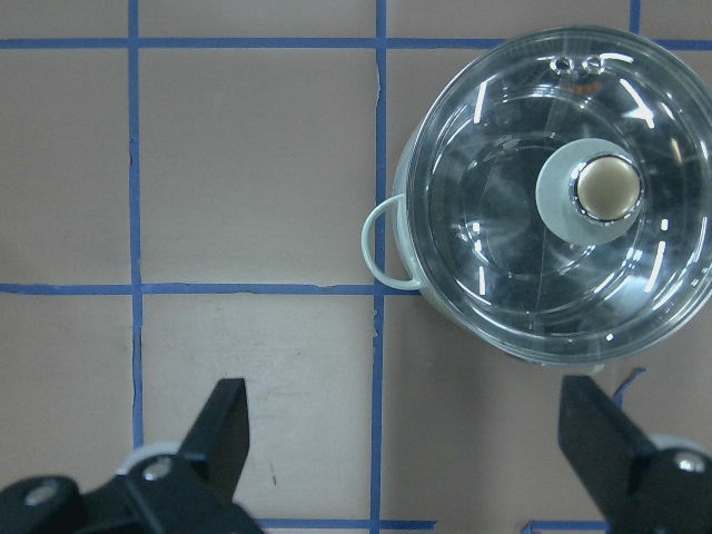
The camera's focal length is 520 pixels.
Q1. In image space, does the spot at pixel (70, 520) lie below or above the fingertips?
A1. below

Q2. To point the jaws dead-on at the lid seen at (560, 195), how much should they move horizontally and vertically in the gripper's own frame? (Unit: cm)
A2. 10.7 right; 4.6 up

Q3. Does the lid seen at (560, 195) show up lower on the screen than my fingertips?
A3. no

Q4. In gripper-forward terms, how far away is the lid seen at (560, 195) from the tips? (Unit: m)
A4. 0.184

